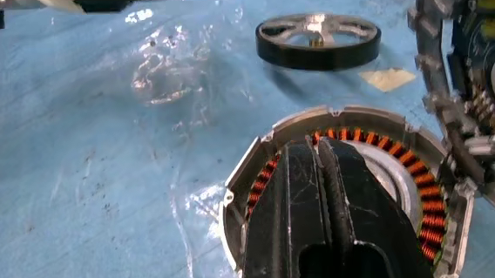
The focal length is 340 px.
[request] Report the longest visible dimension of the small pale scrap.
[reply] 2.9cm
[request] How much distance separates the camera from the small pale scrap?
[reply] 21.8cm
